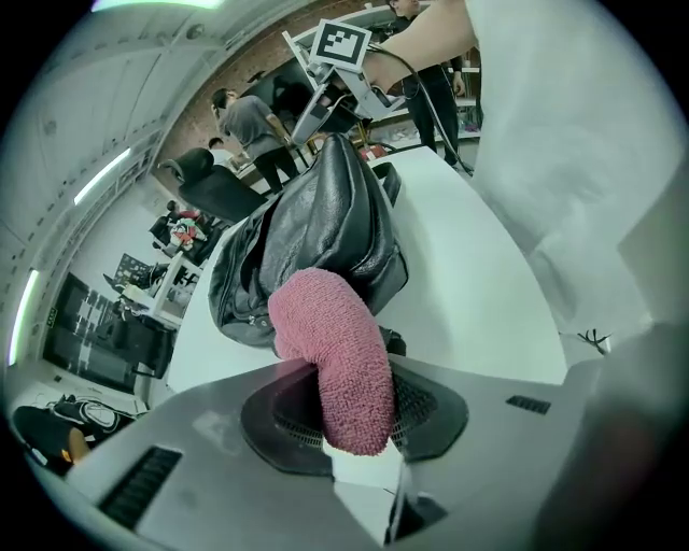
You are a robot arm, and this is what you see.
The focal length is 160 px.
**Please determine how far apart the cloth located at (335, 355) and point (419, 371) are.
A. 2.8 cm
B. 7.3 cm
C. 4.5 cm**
C

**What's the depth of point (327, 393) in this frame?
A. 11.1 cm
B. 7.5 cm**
B

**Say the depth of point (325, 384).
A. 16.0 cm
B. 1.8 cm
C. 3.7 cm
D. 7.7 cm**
D

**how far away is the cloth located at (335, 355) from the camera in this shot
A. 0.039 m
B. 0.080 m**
B

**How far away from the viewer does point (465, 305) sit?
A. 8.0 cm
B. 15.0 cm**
B

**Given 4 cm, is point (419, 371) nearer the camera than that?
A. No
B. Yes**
A

